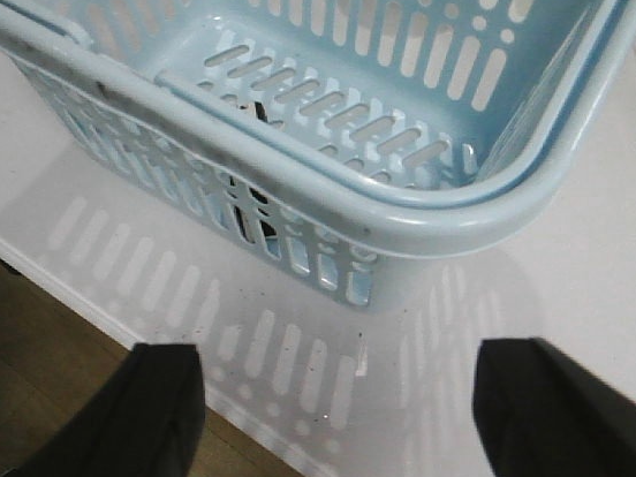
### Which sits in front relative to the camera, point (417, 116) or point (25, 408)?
point (417, 116)

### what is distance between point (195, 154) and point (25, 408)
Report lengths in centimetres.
110.2 cm

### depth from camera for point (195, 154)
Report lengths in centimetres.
20.4 cm

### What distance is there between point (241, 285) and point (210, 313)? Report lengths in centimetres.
2.7 cm

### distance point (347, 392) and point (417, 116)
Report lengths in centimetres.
20.9 cm

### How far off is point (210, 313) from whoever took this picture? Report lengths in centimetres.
35.8 cm

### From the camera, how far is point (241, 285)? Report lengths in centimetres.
36.7 cm

